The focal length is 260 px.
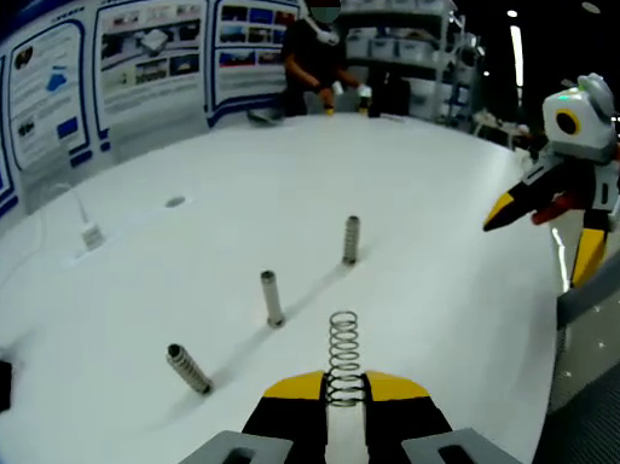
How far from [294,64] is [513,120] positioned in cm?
539.2

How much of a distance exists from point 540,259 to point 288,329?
0.401 metres

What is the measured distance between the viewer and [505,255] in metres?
0.298

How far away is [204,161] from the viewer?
630 millimetres

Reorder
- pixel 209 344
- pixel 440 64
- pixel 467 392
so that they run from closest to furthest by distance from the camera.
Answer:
pixel 467 392
pixel 209 344
pixel 440 64

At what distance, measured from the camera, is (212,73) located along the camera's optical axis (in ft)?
5.813

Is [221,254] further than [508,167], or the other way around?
[508,167]

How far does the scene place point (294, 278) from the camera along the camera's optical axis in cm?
27.0

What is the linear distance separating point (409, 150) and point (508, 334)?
0.675m

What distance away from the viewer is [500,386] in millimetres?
146

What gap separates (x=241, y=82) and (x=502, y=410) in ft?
8.384

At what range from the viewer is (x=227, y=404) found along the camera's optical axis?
154mm

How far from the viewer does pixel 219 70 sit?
180.9cm

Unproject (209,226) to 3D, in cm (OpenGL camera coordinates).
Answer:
(-14.7, 1.0, -35.8)

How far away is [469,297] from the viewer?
238 mm

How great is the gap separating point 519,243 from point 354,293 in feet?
1.038

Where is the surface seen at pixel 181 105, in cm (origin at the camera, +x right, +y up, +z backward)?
(-52.9, 51.5, -86.0)

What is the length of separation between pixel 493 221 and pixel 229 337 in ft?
0.917

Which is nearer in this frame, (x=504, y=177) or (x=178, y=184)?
(x=178, y=184)

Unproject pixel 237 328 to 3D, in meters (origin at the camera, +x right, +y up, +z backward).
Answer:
(-0.067, -0.085, -0.215)

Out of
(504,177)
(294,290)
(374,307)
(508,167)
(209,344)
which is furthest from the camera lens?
(508,167)

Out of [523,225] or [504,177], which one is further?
[504,177]

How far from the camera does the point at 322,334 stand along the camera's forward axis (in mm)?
210
